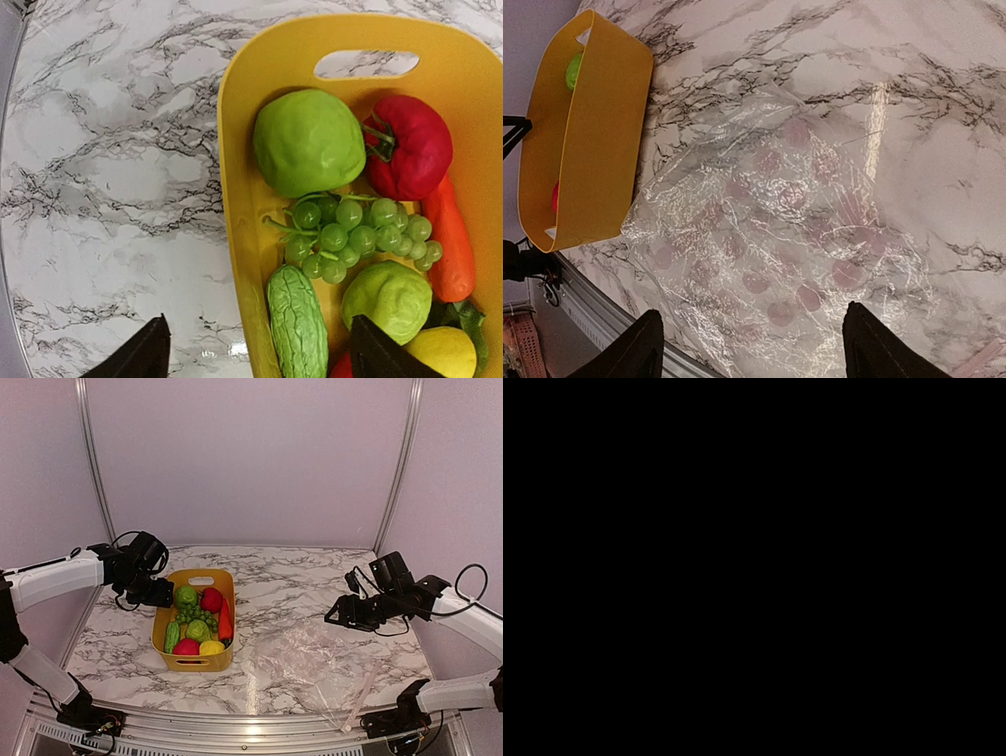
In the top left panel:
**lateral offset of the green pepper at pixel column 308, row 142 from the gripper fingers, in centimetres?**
Right by 2.8 cm

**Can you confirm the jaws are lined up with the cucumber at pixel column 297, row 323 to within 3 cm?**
No

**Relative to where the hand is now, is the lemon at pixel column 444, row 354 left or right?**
Right

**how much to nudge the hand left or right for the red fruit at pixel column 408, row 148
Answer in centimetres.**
Right by 10.1 cm

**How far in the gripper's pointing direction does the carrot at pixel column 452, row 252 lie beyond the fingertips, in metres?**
0.081 m

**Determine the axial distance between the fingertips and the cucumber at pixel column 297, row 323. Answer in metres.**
0.055 m

